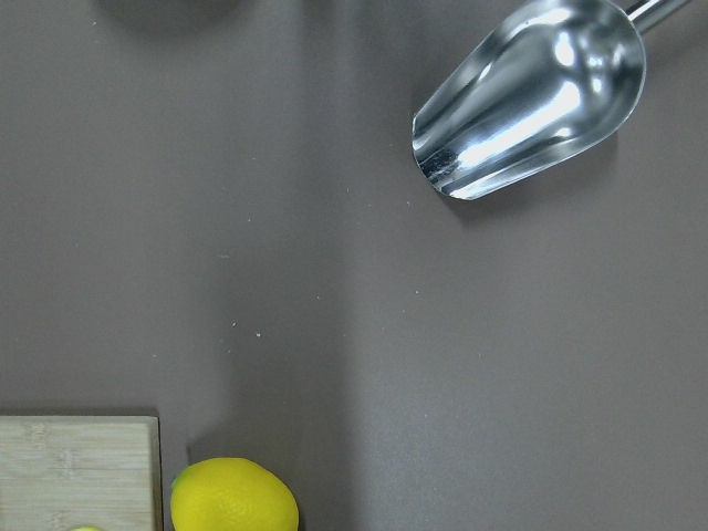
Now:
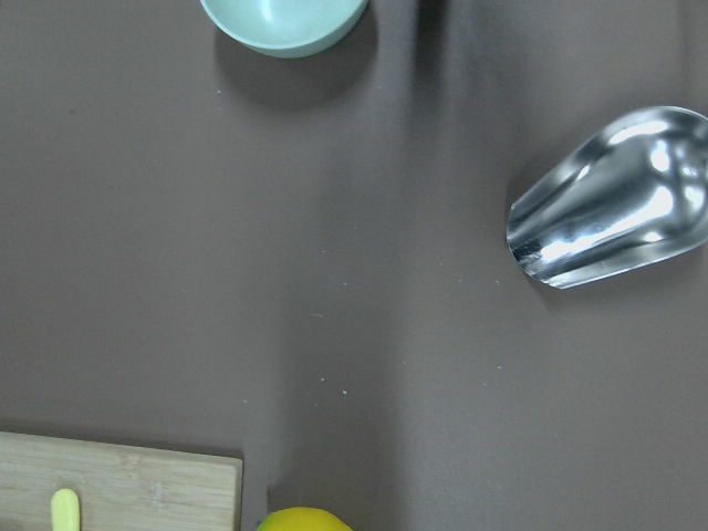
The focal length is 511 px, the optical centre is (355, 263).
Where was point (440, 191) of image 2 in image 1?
[342, 111]
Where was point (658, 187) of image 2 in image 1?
[564, 82]
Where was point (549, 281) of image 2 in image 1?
[459, 194]
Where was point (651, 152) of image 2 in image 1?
[554, 45]
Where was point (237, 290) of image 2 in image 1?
[134, 237]
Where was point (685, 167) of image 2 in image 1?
[590, 58]
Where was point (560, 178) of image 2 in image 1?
[462, 80]
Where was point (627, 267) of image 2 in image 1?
[539, 168]
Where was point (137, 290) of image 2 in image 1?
[27, 248]
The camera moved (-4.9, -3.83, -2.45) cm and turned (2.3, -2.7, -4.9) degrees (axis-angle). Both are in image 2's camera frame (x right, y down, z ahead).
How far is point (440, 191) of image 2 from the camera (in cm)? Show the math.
Same point in image 1: (342, 111)
Lens distortion: small
Without the rotation = (342, 111) rotated by (-2.3, 2.7, 4.9) degrees = (378, 133)
Shift in x = 378 - 440 = -62 px
Pixels from centre = 378 - 355 = 23 px
Depth = (focal length * move right - pixels from centre * move ahead) / shift = (511 * (-4.9) - 23 * (-2.45)) / (-62) = (-2503.9 - (-56.35)) / (-62) = -2447.55 / (-62) = 39.5 cm
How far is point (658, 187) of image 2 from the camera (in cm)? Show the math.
Same point in image 1: (564, 82)
Lens distortion: small
Without the rotation = (564, 82) rotated by (-2.3, 2.7, 4.9) degrees = (604, 121)
Shift in y = 121 - 187 = -66 px
Pixels from centre = 121 - 263 = -142 px
Depth = (focal length * move down - pixels from centre * move ahead) / shift = (511 * (-3.83) - (-142) * (-2.45)) / (-66) = (-1957.13 - 347.9) / (-66) = -2305.03 / (-66) = 34.9 cm
